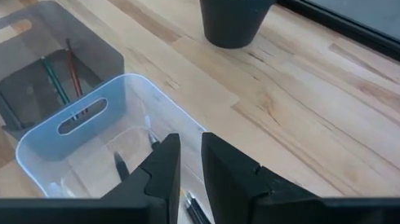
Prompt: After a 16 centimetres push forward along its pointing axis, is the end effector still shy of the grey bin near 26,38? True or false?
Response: true

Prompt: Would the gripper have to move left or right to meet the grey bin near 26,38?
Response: To bring the tool in line with the grey bin near 26,38, nudge it left.

